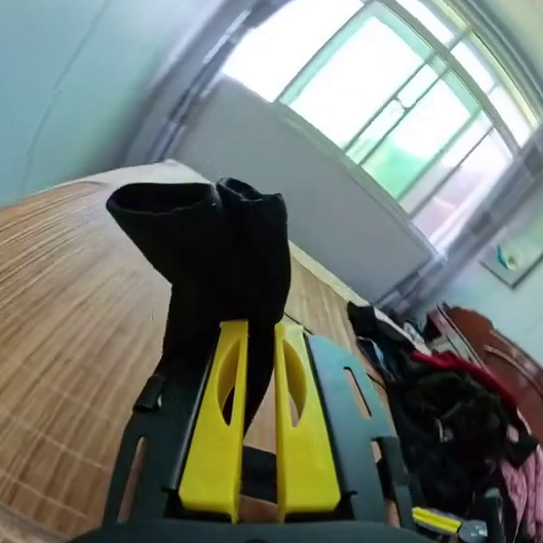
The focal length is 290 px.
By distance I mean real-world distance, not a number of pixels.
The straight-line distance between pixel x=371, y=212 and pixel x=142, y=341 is 8.8 feet.
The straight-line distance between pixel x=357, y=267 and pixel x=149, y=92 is 8.6 feet.
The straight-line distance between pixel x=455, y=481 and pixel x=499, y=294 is 6.9 feet.
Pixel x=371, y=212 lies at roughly 9.3 feet from the camera.
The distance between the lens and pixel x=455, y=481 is 2.5 feet.
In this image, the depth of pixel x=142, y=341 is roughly 2.0 feet.
